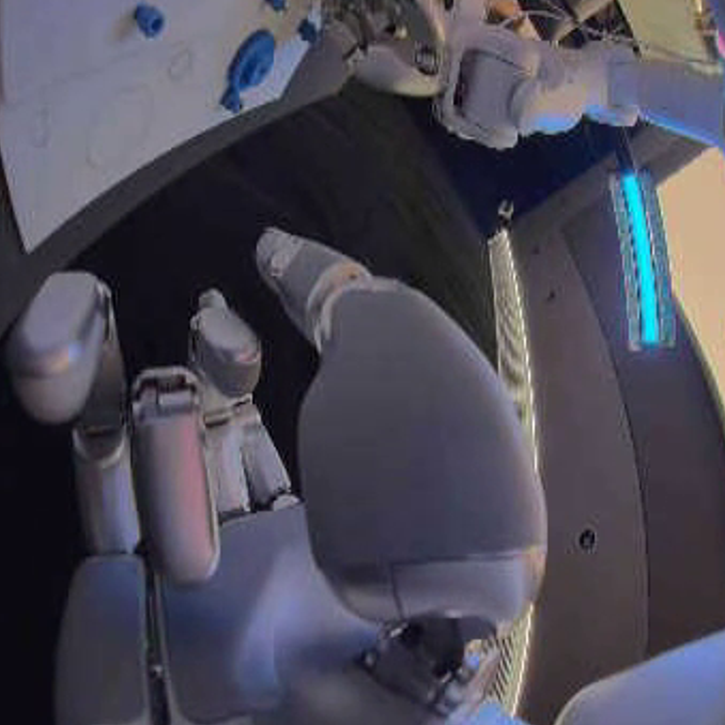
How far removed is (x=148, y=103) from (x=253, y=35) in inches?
4.73

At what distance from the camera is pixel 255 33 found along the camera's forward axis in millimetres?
191

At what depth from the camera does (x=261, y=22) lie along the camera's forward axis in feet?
0.609

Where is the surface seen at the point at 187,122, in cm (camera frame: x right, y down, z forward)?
(-16.5, -19.3, 21.1)

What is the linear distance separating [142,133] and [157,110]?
2.1 centimetres

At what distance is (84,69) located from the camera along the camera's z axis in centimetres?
7.5

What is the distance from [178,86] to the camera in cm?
16.2

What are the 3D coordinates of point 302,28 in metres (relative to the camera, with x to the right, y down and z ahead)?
(-0.052, -0.315, 0.247)

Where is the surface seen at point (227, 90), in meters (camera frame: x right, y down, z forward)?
(-0.131, -0.232, 0.228)

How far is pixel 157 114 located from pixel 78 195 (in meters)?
0.087

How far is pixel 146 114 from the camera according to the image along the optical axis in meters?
0.152

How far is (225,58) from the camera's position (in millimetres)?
187

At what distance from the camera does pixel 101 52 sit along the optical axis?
7.8 centimetres

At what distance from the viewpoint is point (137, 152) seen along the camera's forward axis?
17.4 centimetres

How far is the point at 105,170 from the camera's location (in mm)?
148
